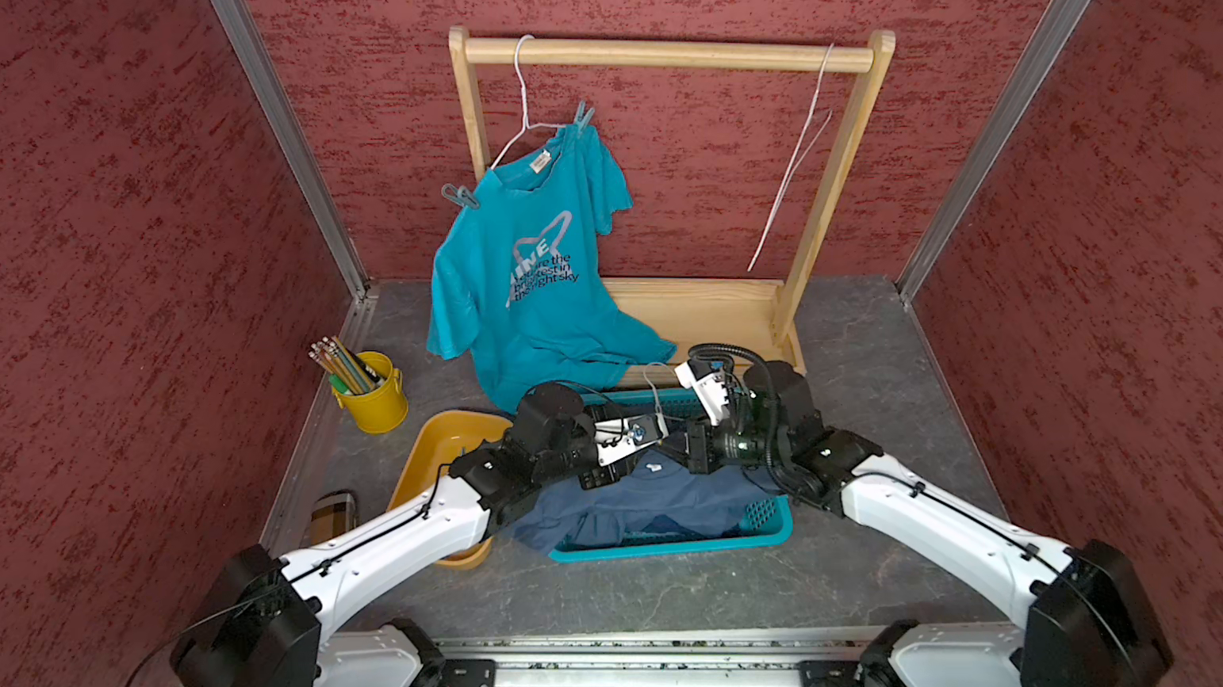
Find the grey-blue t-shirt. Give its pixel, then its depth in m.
(555, 514), 0.788 m
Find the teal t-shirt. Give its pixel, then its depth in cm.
(524, 285), 99.7 cm
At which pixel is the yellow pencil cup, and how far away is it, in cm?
(381, 408), 95.4 cm
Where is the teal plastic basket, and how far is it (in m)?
(771, 519), 0.841 m
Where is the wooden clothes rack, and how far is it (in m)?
(753, 324), 1.148 m
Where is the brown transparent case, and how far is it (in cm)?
(331, 513), 86.9 cm
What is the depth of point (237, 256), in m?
0.870
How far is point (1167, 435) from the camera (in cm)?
69.5
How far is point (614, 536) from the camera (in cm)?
82.9
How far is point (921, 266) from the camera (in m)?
1.210
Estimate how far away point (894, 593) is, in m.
0.842
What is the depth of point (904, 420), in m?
1.030
